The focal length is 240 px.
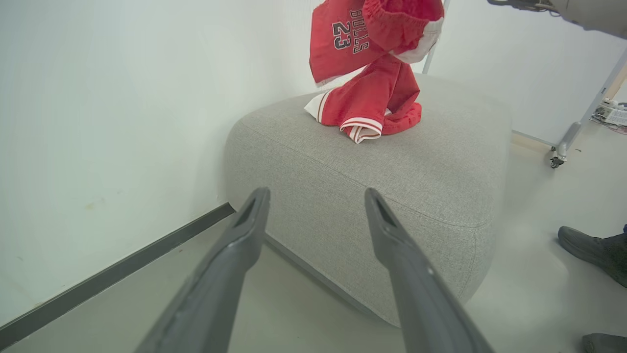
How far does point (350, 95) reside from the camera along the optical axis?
44.4 cm

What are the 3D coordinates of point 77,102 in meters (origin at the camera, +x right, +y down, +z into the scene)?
(-0.372, -0.129, 0.348)

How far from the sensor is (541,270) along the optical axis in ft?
2.311

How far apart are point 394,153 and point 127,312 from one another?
0.625 m

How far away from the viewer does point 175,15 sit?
401mm

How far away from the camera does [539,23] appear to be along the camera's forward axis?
111.8 cm

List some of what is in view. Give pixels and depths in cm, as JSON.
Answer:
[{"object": "wall", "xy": [122, 97], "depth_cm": 39.4}]

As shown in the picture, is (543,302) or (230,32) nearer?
(230,32)

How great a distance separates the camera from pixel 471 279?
1.130 ft

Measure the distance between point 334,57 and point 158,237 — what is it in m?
0.566

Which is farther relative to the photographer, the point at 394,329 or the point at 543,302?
the point at 543,302

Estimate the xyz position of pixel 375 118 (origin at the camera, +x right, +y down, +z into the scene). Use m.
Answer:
(0.102, -0.114, 0.405)

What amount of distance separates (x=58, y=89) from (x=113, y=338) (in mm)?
450

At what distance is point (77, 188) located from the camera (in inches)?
15.56

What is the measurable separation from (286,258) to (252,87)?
453 millimetres

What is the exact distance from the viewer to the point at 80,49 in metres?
0.325

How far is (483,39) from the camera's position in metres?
1.260
